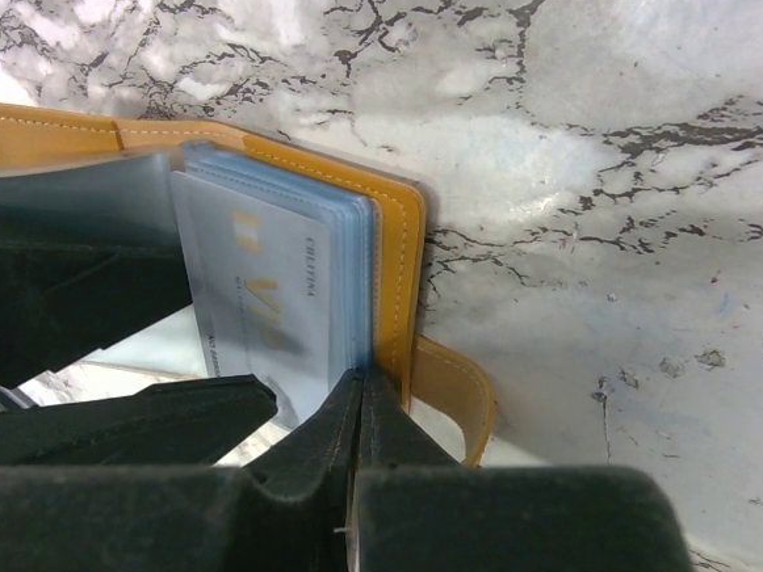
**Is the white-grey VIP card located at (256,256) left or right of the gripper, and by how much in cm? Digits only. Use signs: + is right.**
-2.9

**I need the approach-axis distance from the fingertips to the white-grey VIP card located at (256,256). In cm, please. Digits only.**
2.0

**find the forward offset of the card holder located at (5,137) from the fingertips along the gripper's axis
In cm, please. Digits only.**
6.2

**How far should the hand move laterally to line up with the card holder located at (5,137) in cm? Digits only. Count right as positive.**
-11.2

